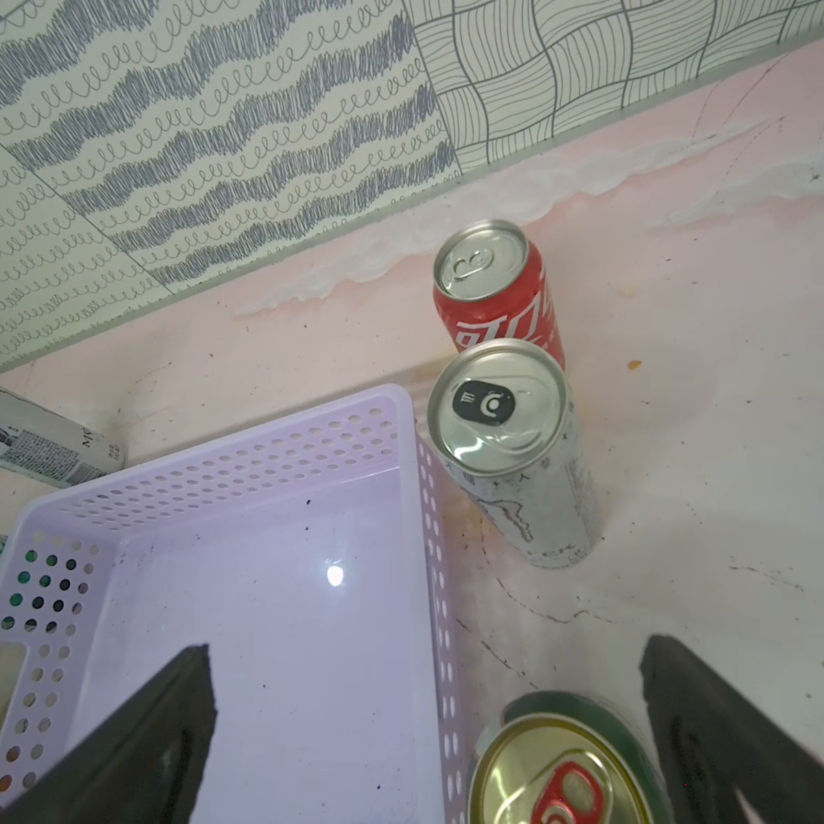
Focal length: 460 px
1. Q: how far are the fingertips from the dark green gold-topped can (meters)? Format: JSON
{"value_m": 0.082}
